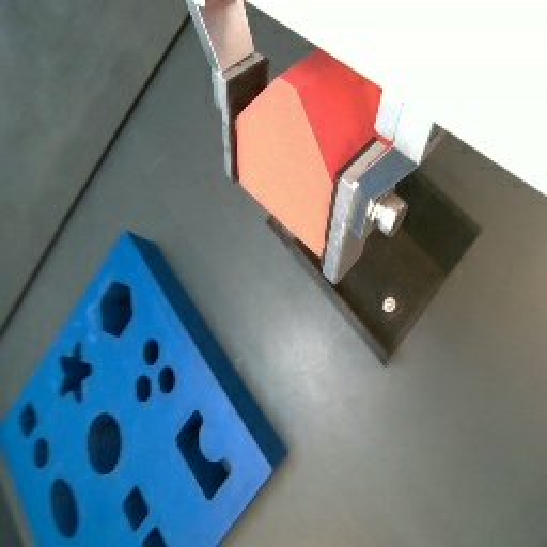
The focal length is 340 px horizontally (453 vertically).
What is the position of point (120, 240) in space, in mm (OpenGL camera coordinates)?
(-150, 27, -342)

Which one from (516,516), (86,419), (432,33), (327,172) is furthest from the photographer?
(86,419)

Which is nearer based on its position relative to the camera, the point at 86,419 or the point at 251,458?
the point at 251,458

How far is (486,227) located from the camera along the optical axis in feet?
0.917

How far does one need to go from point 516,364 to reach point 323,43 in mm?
271

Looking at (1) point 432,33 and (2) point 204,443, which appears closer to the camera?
(1) point 432,33

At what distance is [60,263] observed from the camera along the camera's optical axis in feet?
1.422

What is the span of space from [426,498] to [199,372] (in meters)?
0.203

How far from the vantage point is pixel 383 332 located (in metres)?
0.289

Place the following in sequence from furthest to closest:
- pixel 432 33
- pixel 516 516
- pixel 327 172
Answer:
pixel 516 516
pixel 327 172
pixel 432 33

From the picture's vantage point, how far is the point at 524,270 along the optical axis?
0.267 m

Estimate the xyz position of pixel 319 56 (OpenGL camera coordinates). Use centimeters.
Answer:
(2.0, 6.3, -12.7)

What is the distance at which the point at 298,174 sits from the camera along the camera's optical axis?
0.129 metres

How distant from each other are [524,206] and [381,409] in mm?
172

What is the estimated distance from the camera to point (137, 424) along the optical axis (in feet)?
1.014

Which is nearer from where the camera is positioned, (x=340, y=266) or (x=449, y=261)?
(x=340, y=266)

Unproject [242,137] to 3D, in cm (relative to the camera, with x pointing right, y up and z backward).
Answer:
(-1.1, 4.6, -14.7)

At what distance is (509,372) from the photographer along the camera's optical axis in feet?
0.858

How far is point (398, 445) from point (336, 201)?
22.8 centimetres

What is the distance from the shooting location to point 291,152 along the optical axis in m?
0.128

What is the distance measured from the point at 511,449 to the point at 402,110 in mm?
260

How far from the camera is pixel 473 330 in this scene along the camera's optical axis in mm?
273

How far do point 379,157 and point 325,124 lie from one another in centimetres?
2.5
